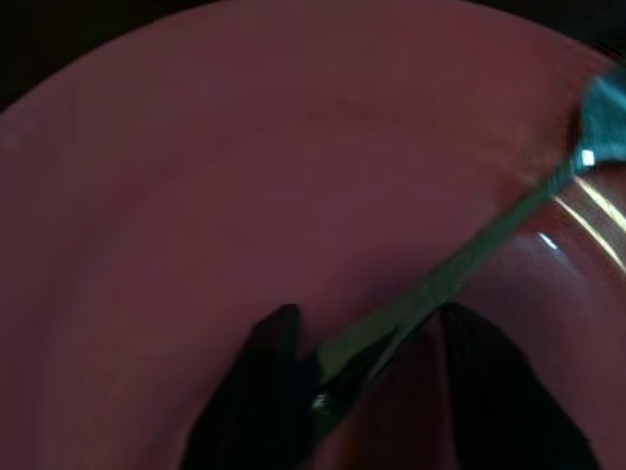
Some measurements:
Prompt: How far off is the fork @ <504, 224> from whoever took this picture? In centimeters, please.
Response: 11.8

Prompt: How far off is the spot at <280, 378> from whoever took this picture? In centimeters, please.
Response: 8.1

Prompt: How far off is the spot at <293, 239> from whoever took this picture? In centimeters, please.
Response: 11.4

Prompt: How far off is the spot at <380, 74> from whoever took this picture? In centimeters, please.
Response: 12.7

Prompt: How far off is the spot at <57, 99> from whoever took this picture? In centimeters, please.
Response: 11.0

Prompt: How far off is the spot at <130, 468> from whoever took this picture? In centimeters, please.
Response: 9.3

